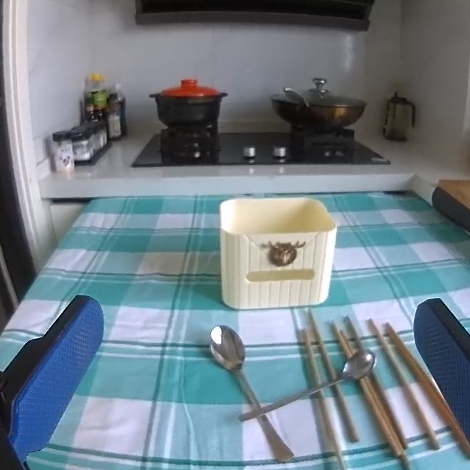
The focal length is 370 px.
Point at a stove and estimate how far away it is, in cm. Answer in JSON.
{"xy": [174, 146], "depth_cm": 111.4}
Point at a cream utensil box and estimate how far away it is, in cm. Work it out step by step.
Position in the image: (278, 246)
Edge pixels: (221, 254), (334, 252)
Apparent size = √((334 - 221)² + (254 - 252)²) = 113 px
Real size ≈ 15.6 cm
Distance from the camera = focal length · real size / apparent size = 370 · 15.6 / 113 = 51.1 cm
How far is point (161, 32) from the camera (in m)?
1.298
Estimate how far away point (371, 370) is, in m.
0.403
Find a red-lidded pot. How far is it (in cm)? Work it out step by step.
Position in the image: (191, 102)
Edge pixels: (156, 102), (219, 102)
Apparent size = 219 - 156 = 63 px
Real size ≈ 19.8 cm
Distance from the camera = focal length · real size / apparent size = 370 · 19.8 / 63 = 116.3 cm
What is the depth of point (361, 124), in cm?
151.1
